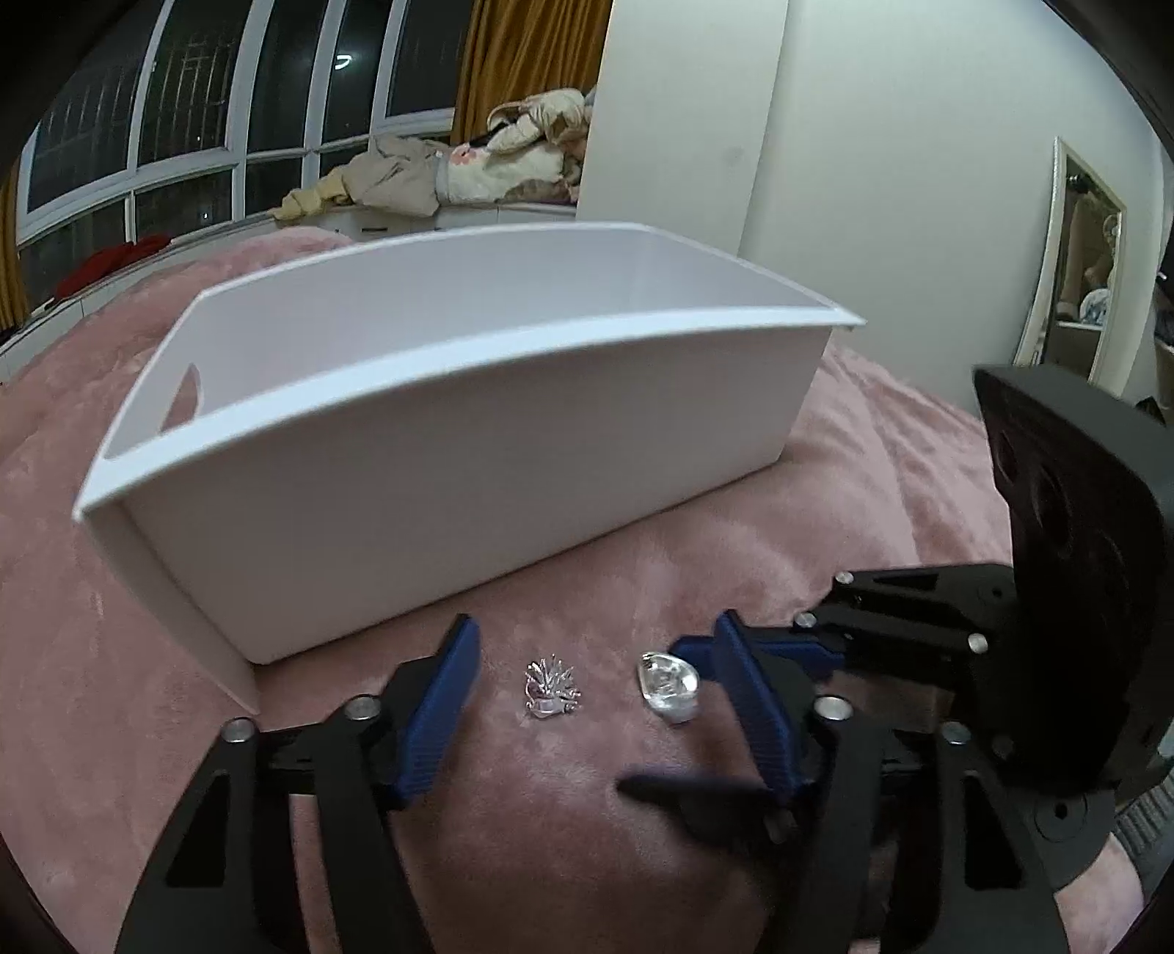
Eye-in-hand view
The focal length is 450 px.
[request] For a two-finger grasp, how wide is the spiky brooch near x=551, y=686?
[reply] 0.016 meters
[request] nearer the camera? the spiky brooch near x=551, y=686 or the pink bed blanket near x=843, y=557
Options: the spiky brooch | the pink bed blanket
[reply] the spiky brooch
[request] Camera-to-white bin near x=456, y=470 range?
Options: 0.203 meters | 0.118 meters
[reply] 0.118 meters
